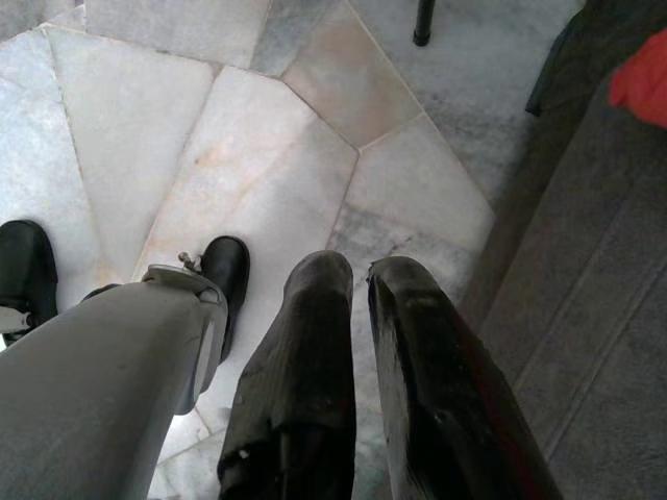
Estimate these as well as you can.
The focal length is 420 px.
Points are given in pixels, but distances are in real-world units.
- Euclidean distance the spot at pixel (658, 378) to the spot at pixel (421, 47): 21.8in
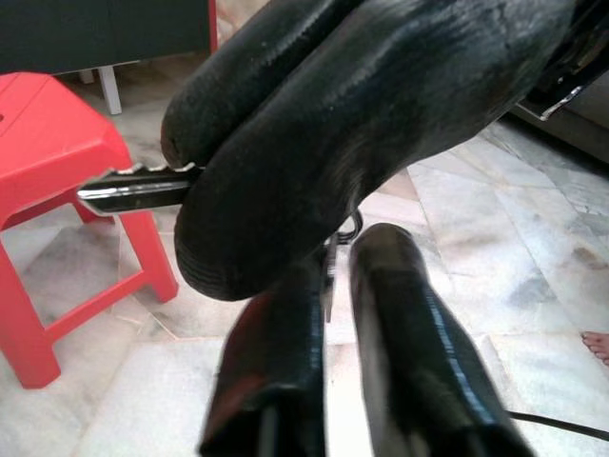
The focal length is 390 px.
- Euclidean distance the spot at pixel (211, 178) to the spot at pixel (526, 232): 54.6in
